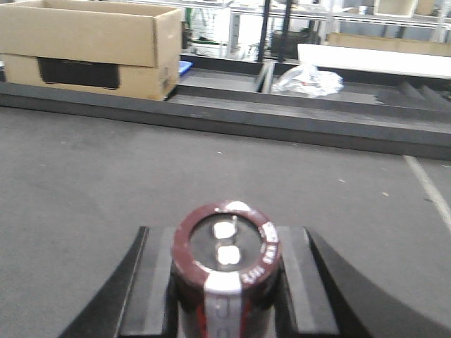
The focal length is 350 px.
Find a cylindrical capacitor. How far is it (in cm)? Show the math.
Pixel: (226, 248)
Edges: (174, 269), (279, 269)
Size in pixels = 279 - 174 = 105 px
Physical size ~ 2.7 cm
Depth = focal length * physical size / size in pixels = 350 * 2.7 / 105 = 9.0 cm
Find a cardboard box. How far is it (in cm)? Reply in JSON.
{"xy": [113, 48], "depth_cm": 96.6}
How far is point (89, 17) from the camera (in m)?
0.926
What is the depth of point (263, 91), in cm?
148.3
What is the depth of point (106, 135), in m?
0.954
